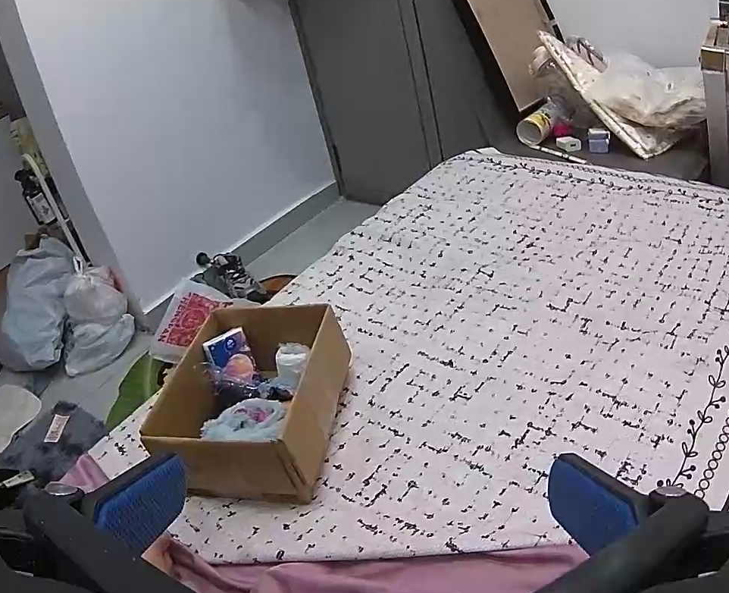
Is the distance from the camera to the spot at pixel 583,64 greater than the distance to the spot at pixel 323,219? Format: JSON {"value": false}
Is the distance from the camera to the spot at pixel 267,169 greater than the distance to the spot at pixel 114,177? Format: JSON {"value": true}
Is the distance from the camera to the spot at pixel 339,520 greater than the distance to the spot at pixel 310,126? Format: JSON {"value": false}
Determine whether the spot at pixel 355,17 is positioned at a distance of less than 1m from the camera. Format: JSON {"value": false}
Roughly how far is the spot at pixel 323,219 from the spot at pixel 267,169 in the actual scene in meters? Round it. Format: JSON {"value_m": 0.3}
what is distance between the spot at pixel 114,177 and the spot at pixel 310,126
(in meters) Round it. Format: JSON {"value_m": 0.8}
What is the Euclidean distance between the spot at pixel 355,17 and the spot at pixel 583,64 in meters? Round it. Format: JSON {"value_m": 0.9}
